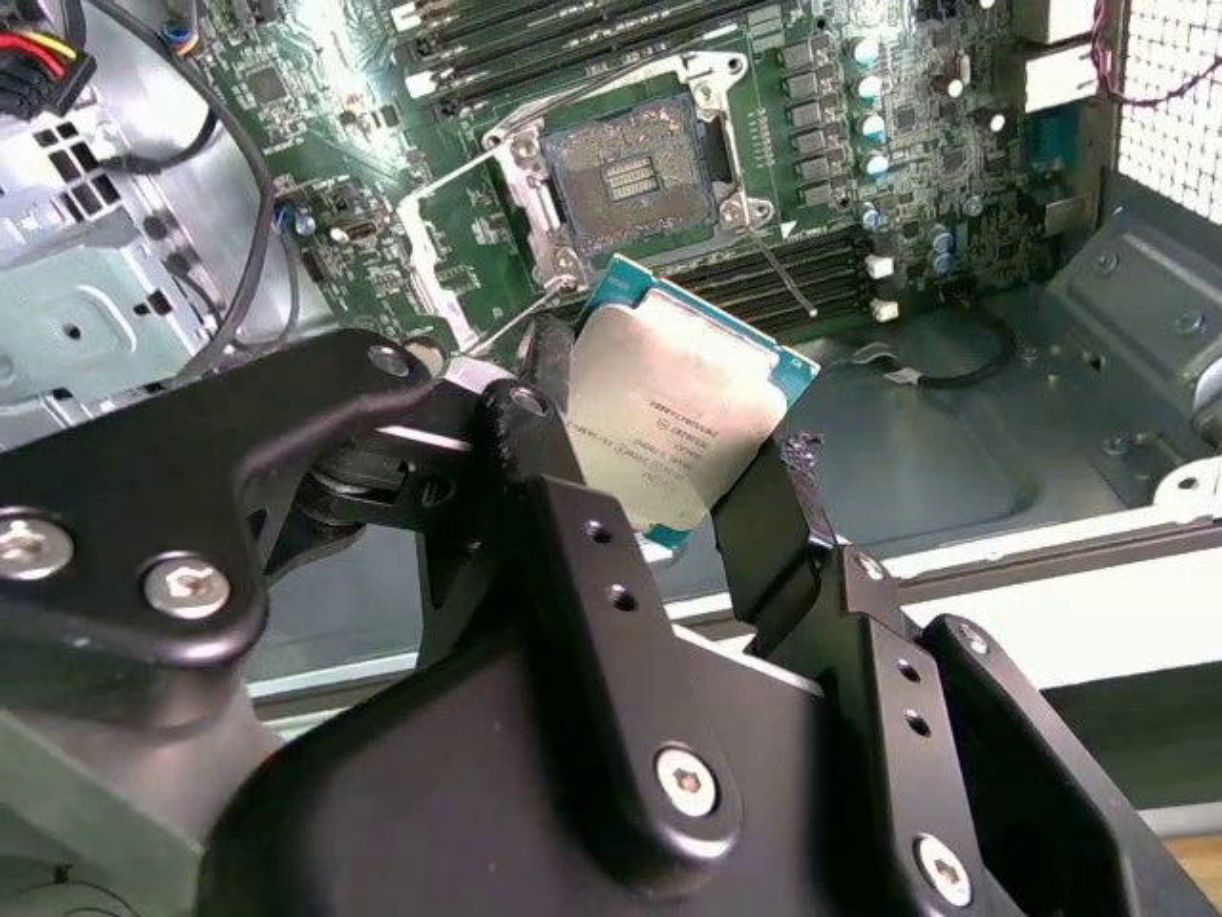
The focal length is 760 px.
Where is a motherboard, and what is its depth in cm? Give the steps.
Position in the image: (808, 161)
Endpoints: (275, 174), (1056, 174)
Size in the image = 1056 - 275 = 781 px
True size ≈ 30.7 cm
Depth = focal length * true size / size in the image = 760 * 30.7 / 781 = 29.9 cm
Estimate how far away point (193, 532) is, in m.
0.065
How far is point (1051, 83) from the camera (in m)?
0.249
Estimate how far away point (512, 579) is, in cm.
8.9
